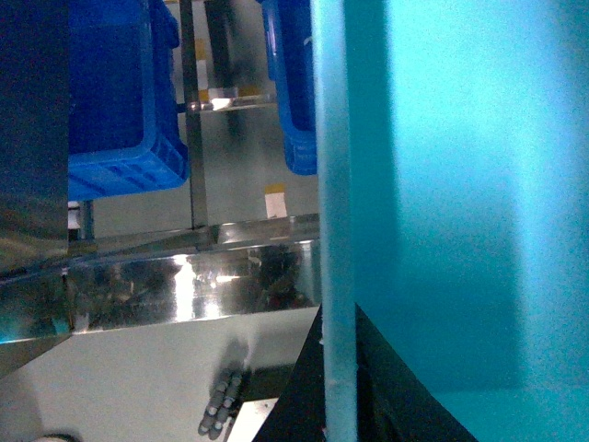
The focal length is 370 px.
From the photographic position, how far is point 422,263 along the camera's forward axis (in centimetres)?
15.2

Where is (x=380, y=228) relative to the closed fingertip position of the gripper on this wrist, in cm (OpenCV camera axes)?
(2.4, -2.3, 5.5)

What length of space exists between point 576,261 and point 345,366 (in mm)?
142

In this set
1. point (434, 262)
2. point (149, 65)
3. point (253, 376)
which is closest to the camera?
point (434, 262)

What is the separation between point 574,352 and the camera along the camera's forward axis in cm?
16.0

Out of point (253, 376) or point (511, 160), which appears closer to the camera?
point (511, 160)

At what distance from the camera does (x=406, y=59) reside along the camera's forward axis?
0.155 meters

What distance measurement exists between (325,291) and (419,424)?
2.7cm

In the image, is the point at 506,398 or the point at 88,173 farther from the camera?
the point at 88,173

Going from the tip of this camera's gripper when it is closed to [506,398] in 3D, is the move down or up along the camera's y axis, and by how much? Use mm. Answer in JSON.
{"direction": "down", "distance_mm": 49}

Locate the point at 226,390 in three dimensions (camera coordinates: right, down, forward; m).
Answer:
(-0.170, 0.363, 0.837)

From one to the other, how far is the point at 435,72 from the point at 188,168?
49.5cm

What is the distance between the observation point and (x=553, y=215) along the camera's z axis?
6.37 inches

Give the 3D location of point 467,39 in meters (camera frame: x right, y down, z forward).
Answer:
(0.068, -0.079, 0.154)

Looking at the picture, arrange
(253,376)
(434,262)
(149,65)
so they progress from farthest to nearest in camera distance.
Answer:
(253,376), (149,65), (434,262)

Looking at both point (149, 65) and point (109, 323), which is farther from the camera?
point (149, 65)

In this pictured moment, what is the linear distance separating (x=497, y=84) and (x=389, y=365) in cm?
13.5

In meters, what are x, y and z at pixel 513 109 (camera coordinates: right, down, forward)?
(0.088, -0.051, 0.156)

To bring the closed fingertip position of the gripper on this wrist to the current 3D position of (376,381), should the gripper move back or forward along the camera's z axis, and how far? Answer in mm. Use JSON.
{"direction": "back", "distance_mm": 29}

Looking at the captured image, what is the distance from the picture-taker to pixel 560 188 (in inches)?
6.39

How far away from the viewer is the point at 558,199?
0.162 metres

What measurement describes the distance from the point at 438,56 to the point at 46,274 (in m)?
0.220

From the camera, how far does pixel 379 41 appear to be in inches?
6.08

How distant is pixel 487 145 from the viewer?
0.509 feet

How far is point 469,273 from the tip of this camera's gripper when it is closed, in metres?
0.080

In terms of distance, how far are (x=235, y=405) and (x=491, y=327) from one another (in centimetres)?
79.8

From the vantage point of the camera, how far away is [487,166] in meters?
0.155
